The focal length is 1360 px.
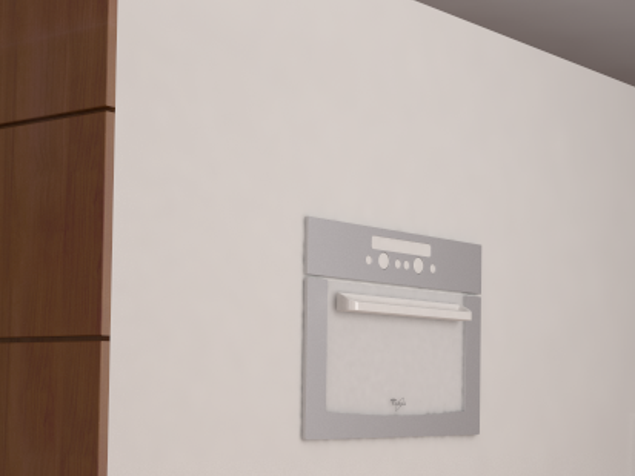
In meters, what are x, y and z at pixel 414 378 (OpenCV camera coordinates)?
(0.22, 0.31, 3.03)

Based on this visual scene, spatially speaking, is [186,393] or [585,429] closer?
[186,393]

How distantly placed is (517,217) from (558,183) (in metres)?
0.22

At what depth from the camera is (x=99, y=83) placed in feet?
8.07

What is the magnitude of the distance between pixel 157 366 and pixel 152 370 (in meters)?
0.01

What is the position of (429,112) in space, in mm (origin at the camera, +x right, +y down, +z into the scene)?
(259, -287, 3146)

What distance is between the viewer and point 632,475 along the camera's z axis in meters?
3.77

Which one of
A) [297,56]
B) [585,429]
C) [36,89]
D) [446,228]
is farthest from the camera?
[585,429]

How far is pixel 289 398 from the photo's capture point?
2.74m

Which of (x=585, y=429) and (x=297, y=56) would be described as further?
(x=585, y=429)

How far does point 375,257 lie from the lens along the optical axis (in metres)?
2.95

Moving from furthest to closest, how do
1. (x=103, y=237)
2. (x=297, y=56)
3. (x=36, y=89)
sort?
1. (x=297, y=56)
2. (x=36, y=89)
3. (x=103, y=237)

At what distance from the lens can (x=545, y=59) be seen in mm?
3534

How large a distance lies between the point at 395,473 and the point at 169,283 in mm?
765

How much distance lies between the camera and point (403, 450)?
9.84 feet

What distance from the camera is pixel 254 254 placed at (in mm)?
2690

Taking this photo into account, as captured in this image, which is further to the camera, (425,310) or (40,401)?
(425,310)

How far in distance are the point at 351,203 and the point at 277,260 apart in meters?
0.26

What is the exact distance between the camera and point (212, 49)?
265 centimetres

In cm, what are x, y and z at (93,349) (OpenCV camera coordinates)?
(-39, 19, 241)

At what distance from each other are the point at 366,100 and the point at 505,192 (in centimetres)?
55

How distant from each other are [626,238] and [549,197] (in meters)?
0.42

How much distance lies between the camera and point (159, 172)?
99.3 inches
